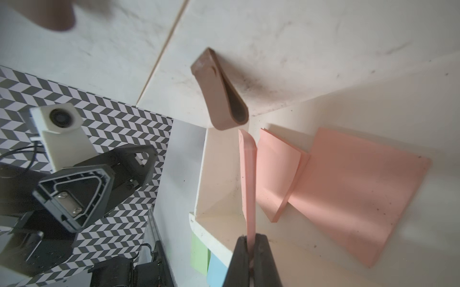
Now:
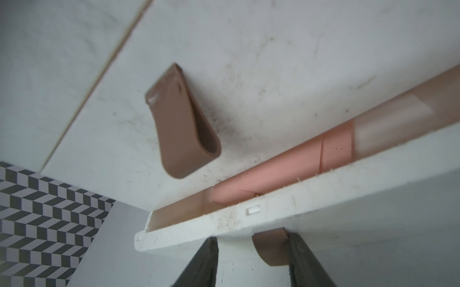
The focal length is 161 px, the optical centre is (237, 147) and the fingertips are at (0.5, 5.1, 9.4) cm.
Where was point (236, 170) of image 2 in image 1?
[266, 110]
